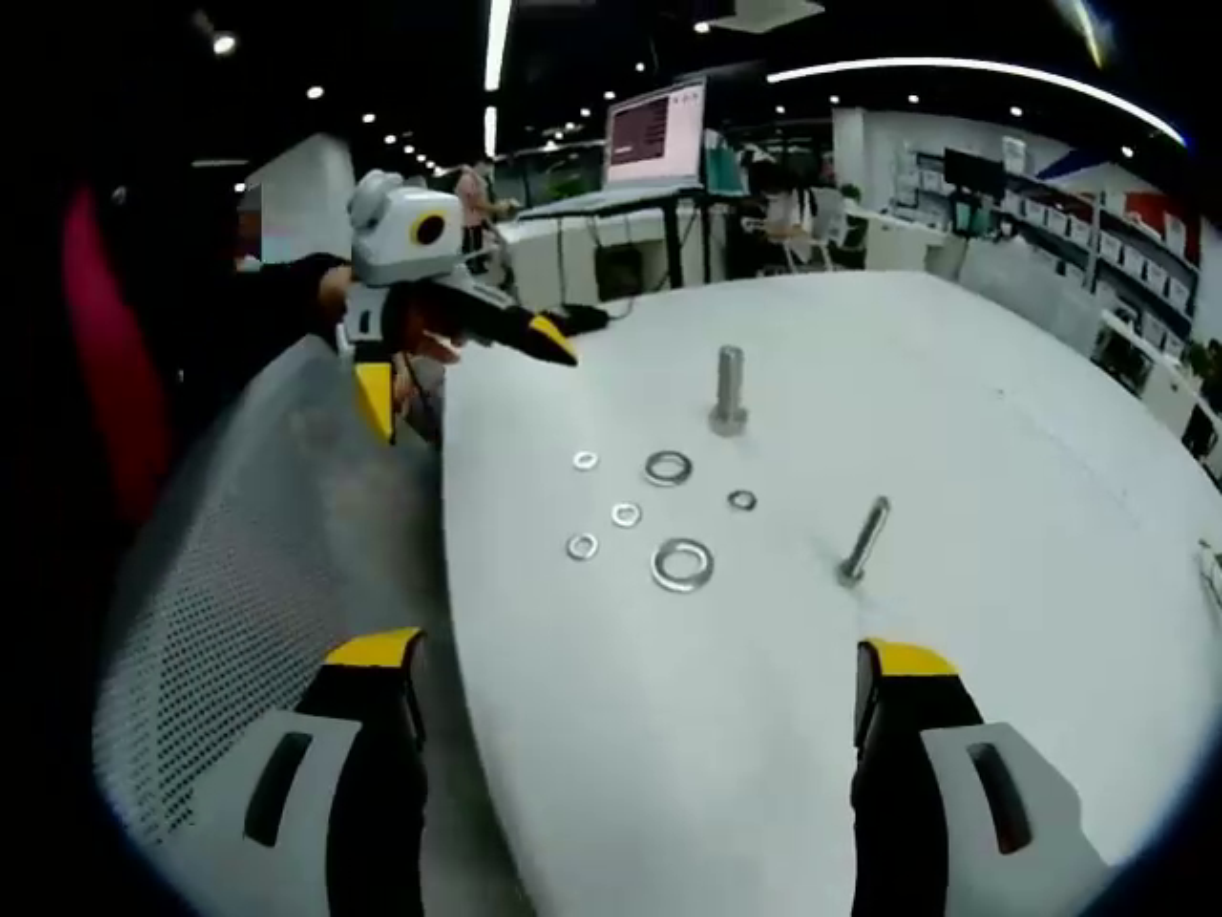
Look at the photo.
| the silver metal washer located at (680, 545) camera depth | 24 centimeters |
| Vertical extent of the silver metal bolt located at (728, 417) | 7 centimeters |
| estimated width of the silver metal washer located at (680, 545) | 4 centimeters |
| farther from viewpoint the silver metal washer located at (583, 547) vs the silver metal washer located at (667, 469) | the silver metal washer located at (667, 469) |
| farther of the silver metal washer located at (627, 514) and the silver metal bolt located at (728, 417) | the silver metal bolt |
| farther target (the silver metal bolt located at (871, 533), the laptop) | the laptop |
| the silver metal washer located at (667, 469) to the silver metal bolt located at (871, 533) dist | 16 centimeters |
